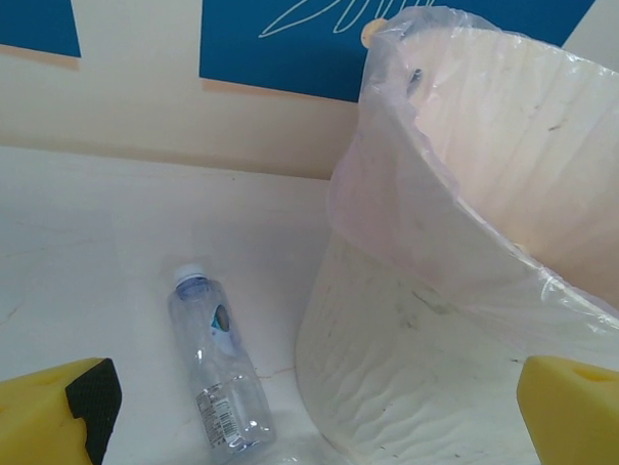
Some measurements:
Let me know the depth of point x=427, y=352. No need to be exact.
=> 20 cm.
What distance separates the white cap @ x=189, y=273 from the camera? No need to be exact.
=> 39 cm.
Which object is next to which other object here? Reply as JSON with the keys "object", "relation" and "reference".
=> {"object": "clear plastic bottle", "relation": "next to", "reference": "white bin"}
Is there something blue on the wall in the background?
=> Yes, there are blue panels on the wall.
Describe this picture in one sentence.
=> A clear plastic bottle lies on a white surface beside a large white bin lined with a thin plastic bag, with yellow gripper fingers at the lower edges.
